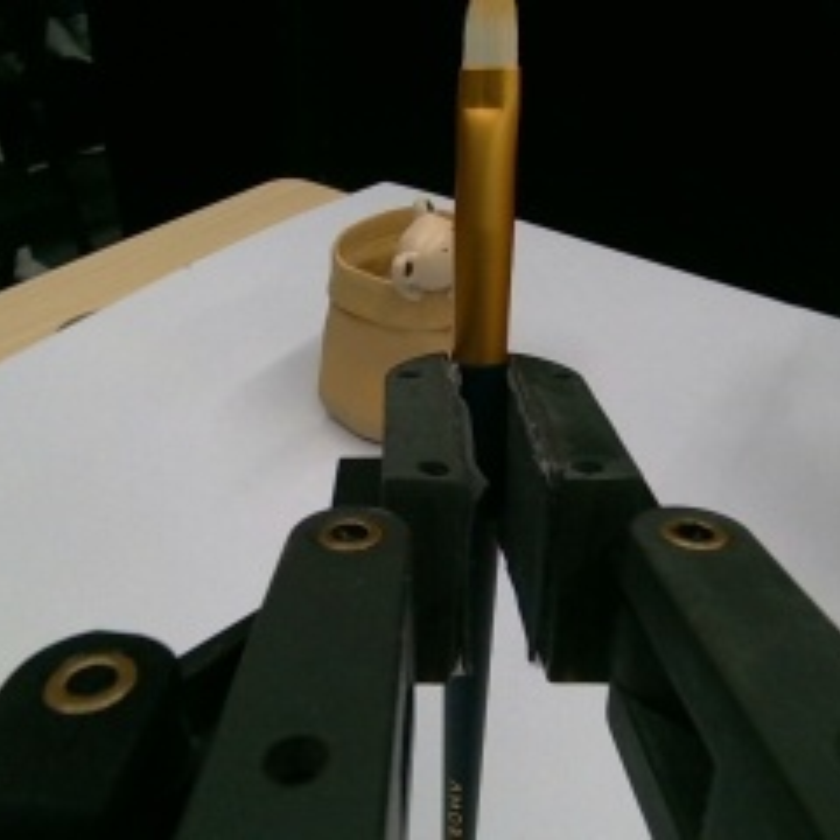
The longest visible dimension of the long golden-orange metal ferrule at (484, 85) is 33 mm.
The distance from the camera to the long golden-orange metal ferrule at (484, 85) is 81 mm.
